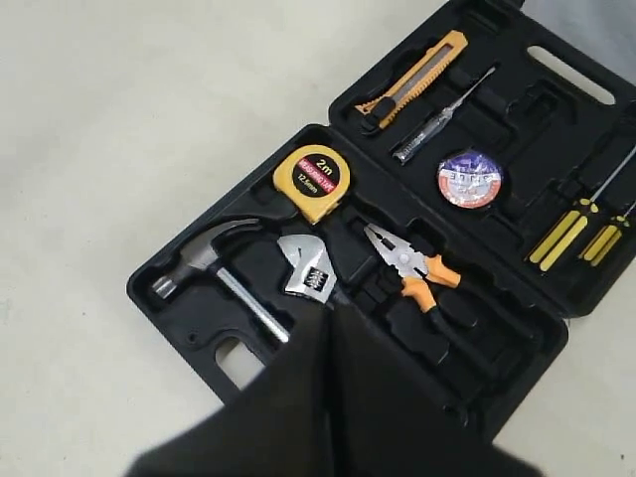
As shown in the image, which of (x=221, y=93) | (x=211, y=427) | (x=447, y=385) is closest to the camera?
(x=211, y=427)

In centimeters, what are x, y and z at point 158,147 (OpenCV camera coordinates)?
(-14.8, -6.6, 45.9)

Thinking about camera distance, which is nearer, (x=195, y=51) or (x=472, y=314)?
(x=472, y=314)

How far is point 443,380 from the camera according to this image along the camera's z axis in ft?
1.18

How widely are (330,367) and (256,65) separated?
1.440 ft

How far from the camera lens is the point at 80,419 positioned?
1.219 feet

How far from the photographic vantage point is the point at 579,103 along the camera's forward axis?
44.7 cm

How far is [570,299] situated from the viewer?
382 mm

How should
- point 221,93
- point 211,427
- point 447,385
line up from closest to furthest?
point 211,427 → point 447,385 → point 221,93

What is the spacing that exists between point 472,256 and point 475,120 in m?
0.14

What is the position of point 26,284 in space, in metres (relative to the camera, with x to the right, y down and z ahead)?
(-0.241, 0.055, 0.411)

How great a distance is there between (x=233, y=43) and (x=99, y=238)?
0.23 meters

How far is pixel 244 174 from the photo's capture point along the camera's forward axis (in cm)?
44.6

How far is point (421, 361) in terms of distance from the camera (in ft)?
1.20

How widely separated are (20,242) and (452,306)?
0.37 m

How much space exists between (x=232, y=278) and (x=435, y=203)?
0.18 m

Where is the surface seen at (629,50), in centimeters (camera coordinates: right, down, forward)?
(30.2, -16.3, 47.7)

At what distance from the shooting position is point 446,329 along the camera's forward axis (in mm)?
369

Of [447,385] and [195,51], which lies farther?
[195,51]

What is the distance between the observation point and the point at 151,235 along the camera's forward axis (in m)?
0.43

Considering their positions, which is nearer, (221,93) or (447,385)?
(447,385)

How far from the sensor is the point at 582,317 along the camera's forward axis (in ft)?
1.31

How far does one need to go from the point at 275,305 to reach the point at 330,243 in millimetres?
65
